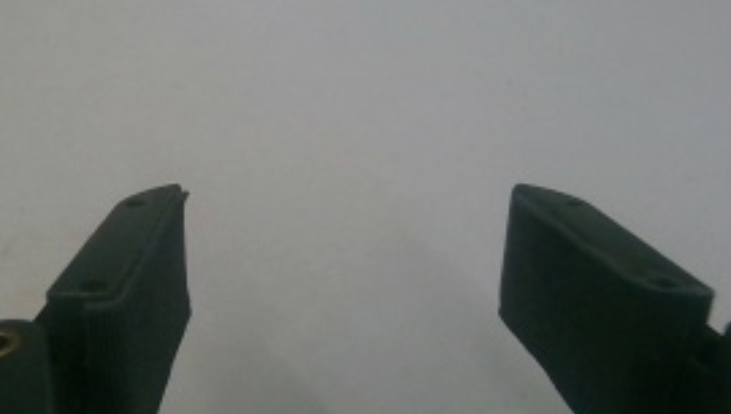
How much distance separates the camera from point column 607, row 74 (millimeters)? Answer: 233 mm
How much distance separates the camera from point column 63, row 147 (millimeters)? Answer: 175 mm
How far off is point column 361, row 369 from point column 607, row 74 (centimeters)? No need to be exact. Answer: 15 cm
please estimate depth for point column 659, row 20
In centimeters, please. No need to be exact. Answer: 26 cm
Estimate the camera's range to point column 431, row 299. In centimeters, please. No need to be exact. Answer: 16 cm
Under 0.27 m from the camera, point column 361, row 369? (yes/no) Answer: yes
